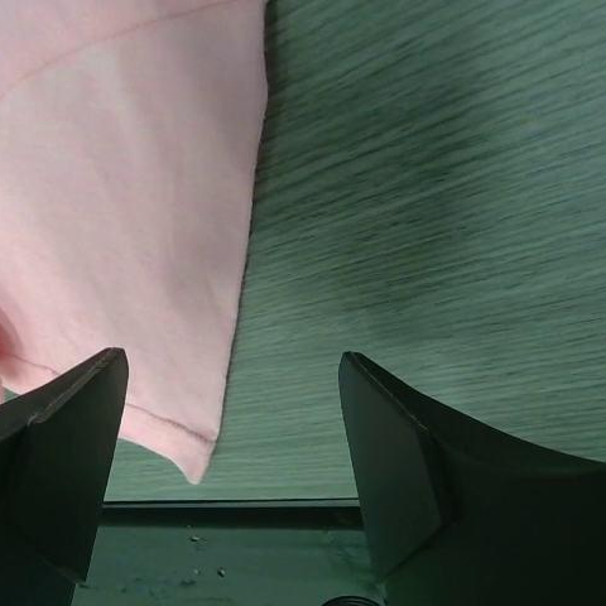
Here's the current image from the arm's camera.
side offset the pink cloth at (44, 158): left: 6.3 centimeters
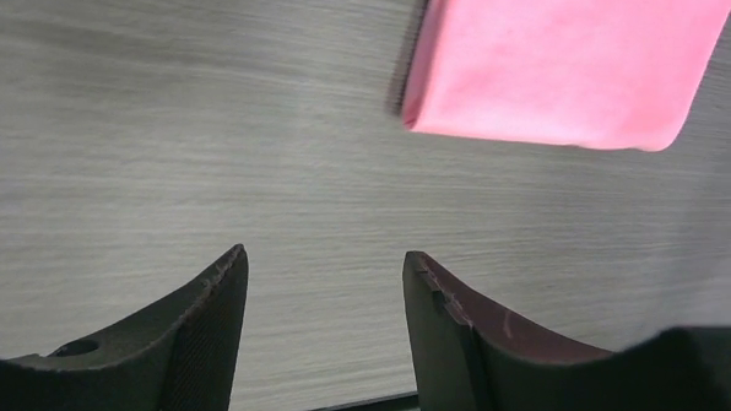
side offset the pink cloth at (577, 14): right: 13.0 centimeters
